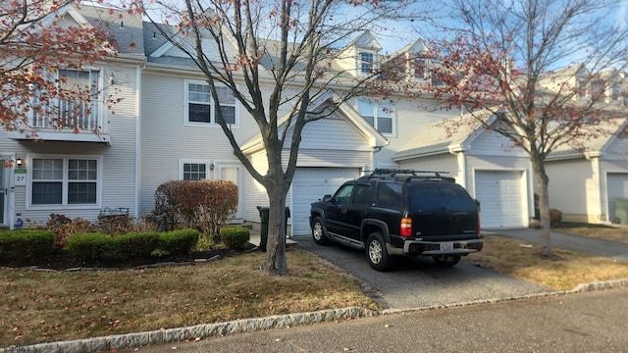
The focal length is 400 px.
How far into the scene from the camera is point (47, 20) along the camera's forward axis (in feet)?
35.1

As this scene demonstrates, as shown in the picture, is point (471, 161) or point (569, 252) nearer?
point (569, 252)

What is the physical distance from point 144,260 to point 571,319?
8.07 m

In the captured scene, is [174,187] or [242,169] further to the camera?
[242,169]

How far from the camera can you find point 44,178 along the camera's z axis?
489 inches

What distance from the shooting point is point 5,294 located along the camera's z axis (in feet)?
20.4

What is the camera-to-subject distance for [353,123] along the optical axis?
45.0ft

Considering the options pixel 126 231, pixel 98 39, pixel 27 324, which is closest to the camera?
pixel 27 324

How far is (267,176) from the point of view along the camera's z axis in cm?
751

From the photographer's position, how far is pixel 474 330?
5418 millimetres

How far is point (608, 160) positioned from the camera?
17500 mm

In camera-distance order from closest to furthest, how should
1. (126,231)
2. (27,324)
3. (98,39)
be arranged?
(27,324), (98,39), (126,231)

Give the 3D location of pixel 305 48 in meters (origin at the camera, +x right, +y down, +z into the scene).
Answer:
(-0.16, -2.42, 7.56)

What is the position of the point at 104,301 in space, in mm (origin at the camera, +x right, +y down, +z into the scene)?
(-3164, 1889, 6047)

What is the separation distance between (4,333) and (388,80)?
7.44m

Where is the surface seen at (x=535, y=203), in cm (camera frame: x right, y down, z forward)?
(933, 114, 1689)

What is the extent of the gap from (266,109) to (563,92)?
9728mm

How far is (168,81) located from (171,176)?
3.43 m

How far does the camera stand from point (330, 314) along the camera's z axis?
5820mm

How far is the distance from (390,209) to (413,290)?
170 cm

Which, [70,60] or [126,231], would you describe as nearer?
[70,60]

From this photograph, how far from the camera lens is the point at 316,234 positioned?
11.3m

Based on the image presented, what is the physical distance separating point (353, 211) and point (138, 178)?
7841mm
